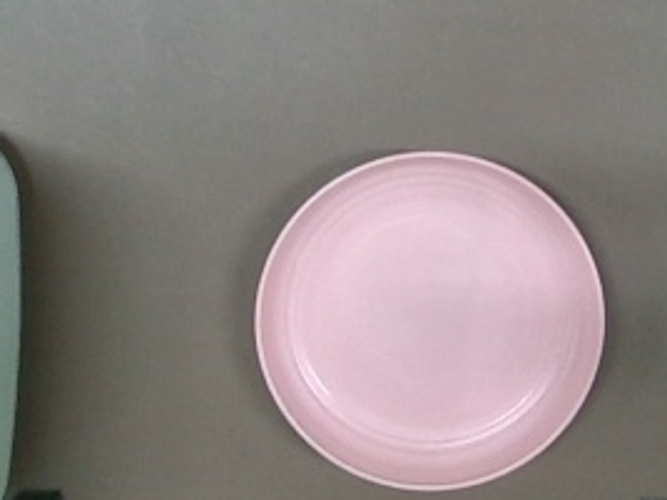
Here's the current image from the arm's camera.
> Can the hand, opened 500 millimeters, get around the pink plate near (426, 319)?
yes
